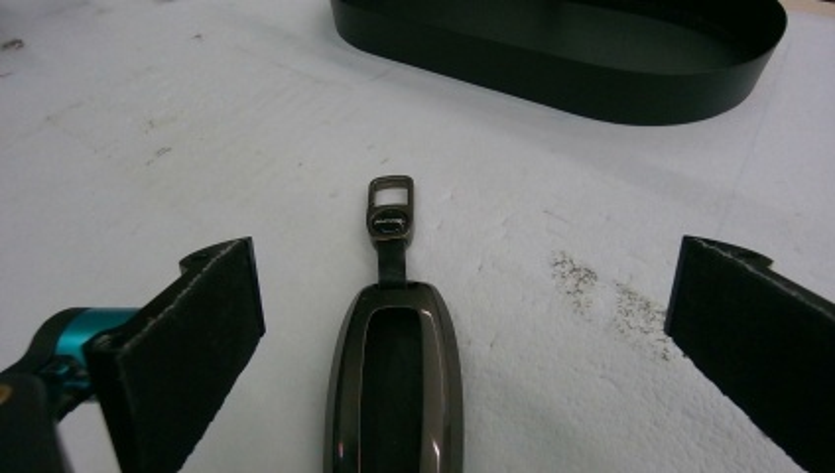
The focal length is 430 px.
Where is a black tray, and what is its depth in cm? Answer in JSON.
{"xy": [601, 46], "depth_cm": 27.6}
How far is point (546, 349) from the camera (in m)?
0.149
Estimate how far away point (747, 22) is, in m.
0.259
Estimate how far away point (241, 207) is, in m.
0.203
